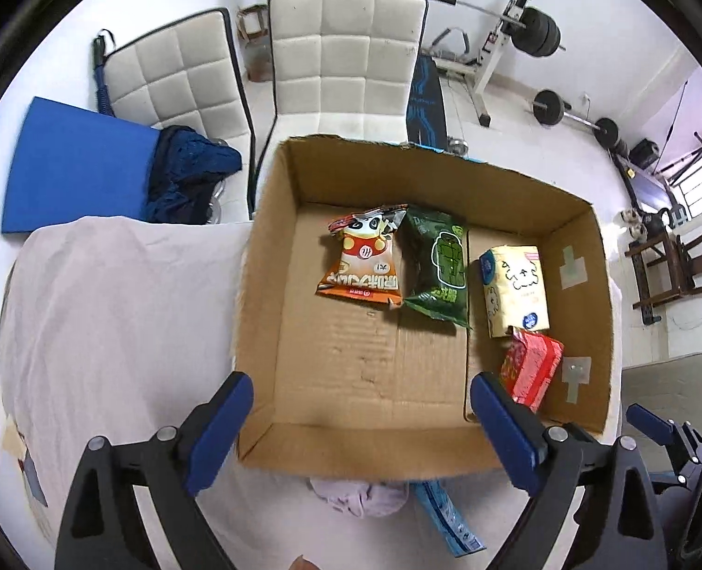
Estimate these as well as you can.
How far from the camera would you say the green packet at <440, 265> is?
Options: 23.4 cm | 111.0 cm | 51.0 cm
23.4 cm
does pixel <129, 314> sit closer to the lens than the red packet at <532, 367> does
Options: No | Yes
No
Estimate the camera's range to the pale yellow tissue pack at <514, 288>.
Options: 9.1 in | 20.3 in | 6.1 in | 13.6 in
9.1 in
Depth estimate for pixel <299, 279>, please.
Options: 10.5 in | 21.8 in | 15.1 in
10.5 in
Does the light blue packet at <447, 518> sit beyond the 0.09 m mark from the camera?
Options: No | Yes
Yes
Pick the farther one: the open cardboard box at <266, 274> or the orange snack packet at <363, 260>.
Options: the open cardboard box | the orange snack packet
the orange snack packet
